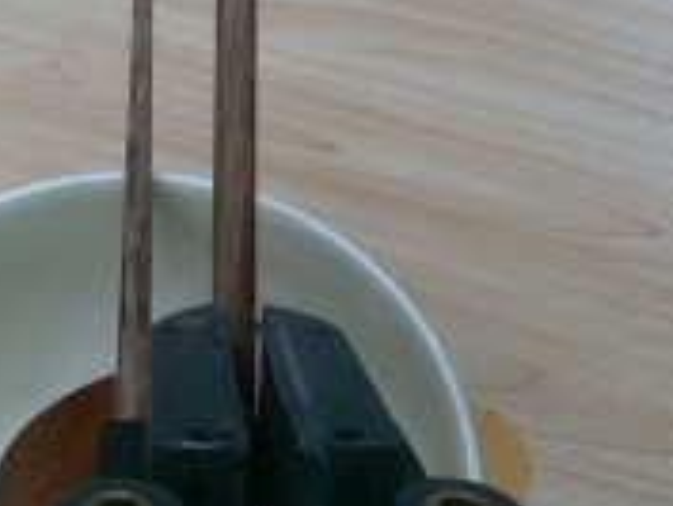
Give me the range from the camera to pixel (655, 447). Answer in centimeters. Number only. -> 22.5
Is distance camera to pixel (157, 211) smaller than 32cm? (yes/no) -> Yes
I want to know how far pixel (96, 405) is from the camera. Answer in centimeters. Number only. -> 18.2
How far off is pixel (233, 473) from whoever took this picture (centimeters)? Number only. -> 7.7
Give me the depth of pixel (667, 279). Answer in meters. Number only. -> 0.257
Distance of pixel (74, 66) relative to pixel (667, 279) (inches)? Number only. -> 7.8
